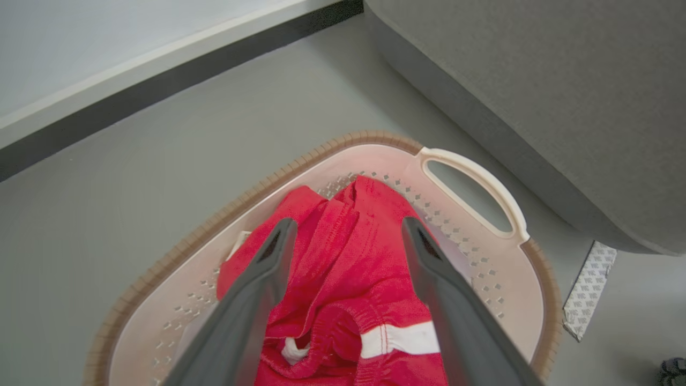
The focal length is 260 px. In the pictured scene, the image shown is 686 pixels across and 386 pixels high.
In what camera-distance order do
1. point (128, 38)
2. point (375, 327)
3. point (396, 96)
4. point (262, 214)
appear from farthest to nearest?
point (396, 96) → point (128, 38) → point (262, 214) → point (375, 327)

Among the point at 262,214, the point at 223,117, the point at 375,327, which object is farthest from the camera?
the point at 223,117

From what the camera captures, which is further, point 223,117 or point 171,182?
point 223,117

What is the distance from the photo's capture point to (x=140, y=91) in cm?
36.2

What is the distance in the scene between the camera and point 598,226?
31.2 centimetres

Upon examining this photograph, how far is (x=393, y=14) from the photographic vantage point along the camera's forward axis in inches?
13.76

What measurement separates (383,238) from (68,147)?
1.472ft

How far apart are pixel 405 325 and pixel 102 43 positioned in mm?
447

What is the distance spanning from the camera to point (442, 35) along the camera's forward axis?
319 millimetres

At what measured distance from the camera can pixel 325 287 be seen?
0.585ft

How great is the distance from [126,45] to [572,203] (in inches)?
23.64

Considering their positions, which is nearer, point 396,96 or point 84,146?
point 84,146

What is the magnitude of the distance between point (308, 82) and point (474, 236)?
1.258 feet

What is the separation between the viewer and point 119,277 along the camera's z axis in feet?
0.961

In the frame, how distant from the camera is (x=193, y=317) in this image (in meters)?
0.224

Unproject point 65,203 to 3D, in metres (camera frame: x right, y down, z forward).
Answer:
(-0.352, 0.000, 0.314)

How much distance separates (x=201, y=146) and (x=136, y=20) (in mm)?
166

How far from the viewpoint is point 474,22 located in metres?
0.285

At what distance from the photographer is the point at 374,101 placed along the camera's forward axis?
0.472 m

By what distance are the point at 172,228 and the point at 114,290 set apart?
0.296 feet

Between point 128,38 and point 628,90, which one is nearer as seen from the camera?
point 628,90

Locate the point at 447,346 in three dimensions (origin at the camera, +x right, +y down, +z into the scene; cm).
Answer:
(2.7, 3.8, 6.8)

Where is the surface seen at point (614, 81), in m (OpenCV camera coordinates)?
(0.250, -0.113, 0.225)
